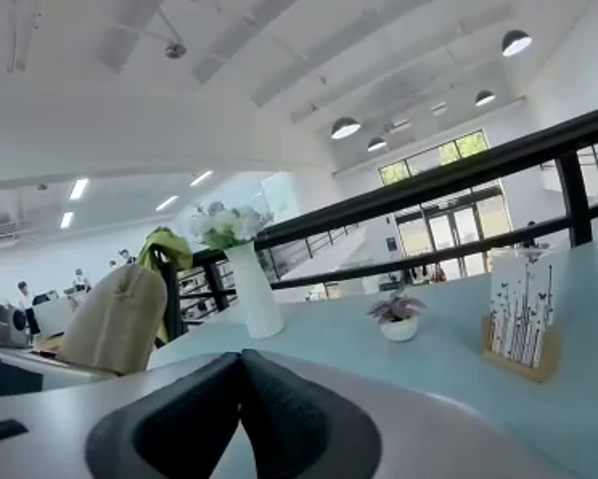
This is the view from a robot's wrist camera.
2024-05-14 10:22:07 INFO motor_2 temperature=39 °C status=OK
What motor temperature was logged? 39 °C
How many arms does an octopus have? Eight arms
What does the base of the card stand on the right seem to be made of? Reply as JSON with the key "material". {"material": "wood"}
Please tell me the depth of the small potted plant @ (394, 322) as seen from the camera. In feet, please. 1.3
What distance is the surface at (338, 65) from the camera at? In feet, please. 13.3
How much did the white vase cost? Can't tell from the photo.
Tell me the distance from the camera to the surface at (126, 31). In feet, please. 5.6
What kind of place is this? It looks like an upper level beside a railing in a bright, open indoor space with a high white ceiling.
